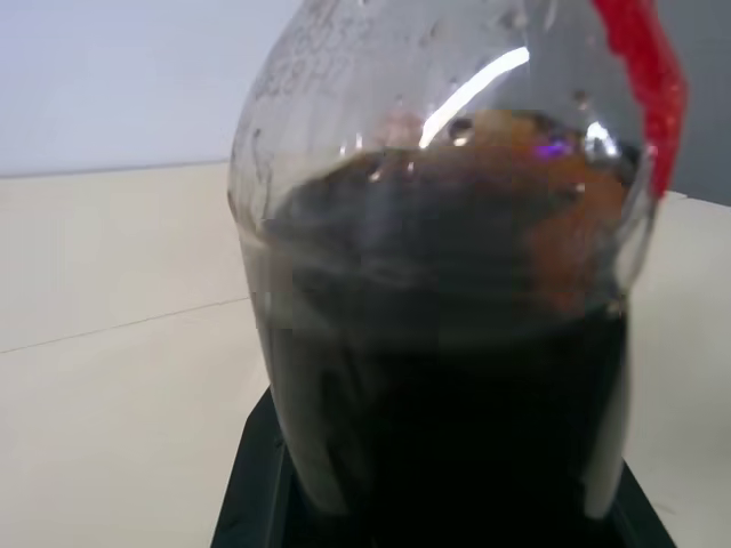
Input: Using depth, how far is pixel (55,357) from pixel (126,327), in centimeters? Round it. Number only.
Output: 4
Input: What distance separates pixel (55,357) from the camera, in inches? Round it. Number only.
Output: 9
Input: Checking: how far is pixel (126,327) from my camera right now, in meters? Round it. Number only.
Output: 0.26
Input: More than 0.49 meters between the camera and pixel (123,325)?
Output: no
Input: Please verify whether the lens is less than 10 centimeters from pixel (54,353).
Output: no
